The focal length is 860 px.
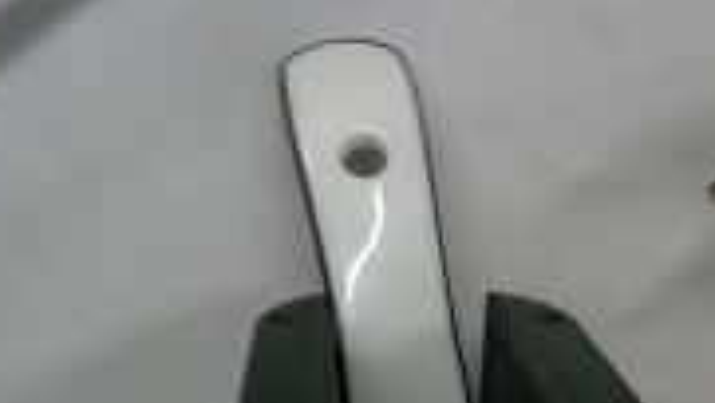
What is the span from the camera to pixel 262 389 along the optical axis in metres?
0.08

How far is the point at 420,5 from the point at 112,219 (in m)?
0.05

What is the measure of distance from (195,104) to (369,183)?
0.113 feet

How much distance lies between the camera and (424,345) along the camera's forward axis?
91mm

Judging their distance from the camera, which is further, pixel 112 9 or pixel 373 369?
pixel 112 9

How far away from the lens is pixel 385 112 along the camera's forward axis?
101mm

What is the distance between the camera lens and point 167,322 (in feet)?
0.36

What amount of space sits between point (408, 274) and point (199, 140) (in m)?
0.04

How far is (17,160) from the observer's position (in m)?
0.12

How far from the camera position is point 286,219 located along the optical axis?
116mm

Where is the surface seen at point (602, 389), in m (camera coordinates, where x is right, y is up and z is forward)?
(0.022, -0.017, 0.075)

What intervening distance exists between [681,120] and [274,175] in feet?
0.19

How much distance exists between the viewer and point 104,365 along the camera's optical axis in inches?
4.27

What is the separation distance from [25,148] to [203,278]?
30 mm

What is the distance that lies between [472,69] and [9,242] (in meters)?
0.07

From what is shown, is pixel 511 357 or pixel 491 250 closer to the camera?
pixel 511 357

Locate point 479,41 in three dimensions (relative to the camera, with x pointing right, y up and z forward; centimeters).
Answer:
(1.7, 2.2, 12.5)

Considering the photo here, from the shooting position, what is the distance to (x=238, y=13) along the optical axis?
12.3 cm

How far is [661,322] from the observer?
4.54 inches

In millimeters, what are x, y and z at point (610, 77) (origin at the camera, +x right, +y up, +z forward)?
(36, 17, 125)

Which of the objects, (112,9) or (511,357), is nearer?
(511,357)
